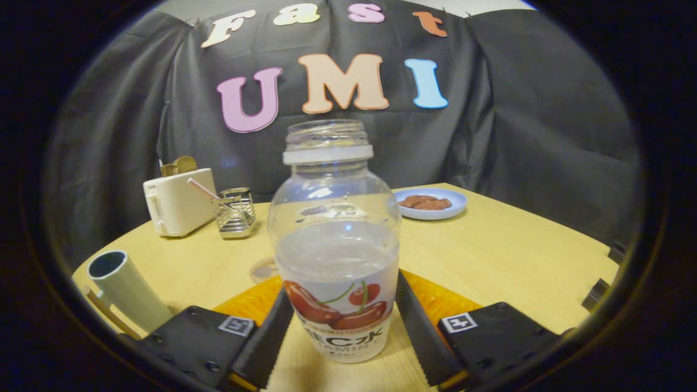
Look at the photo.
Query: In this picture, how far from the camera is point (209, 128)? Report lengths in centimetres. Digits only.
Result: 71.9
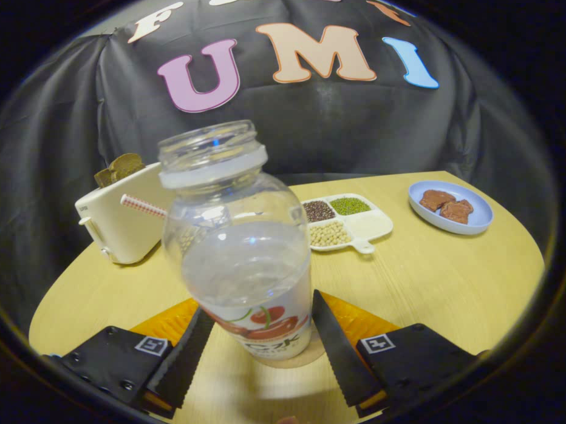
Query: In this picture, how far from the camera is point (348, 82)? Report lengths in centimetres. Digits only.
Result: 46.5
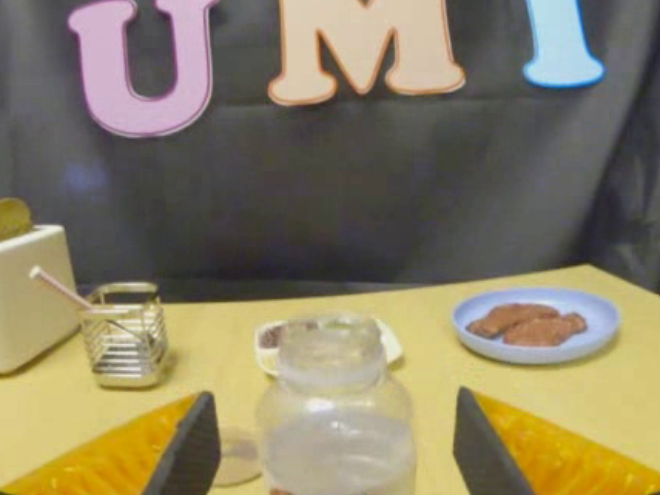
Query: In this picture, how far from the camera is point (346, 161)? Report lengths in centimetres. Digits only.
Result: 86.2
